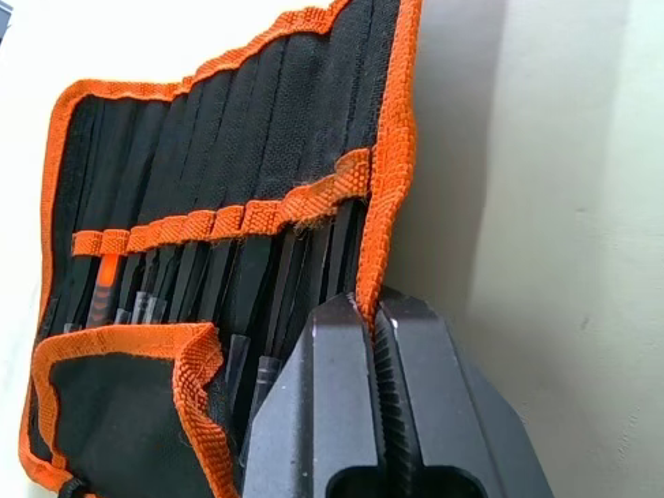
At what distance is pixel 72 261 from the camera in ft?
0.68

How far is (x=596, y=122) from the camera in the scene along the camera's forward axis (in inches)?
4.04

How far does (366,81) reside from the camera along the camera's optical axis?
11.8 centimetres

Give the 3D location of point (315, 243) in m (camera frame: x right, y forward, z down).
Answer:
(-0.004, 0.119, -0.001)

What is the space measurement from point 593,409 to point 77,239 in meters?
0.19

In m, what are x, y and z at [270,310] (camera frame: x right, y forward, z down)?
(-0.014, 0.125, 0.015)

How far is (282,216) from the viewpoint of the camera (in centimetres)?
12.6

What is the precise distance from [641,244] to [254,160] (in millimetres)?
91

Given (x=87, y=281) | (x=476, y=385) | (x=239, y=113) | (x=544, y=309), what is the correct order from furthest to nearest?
(x=87, y=281) → (x=239, y=113) → (x=544, y=309) → (x=476, y=385)

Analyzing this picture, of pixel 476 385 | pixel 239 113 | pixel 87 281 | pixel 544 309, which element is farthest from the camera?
pixel 87 281

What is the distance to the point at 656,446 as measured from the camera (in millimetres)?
80

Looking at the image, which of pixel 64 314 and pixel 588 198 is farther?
pixel 64 314

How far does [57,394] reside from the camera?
19.4 cm

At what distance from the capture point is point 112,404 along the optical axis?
167mm

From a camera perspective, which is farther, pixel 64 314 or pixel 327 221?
pixel 64 314

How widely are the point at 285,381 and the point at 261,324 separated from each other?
0.06 meters

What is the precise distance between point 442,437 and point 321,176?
2.77 inches

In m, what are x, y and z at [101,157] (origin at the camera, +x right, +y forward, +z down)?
(-0.093, 0.215, -0.037)

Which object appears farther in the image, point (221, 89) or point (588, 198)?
point (221, 89)

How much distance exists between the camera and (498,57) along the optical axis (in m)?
0.12

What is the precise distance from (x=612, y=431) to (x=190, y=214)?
120 mm

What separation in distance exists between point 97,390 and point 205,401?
7.3 centimetres

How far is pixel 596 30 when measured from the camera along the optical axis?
10.9 centimetres
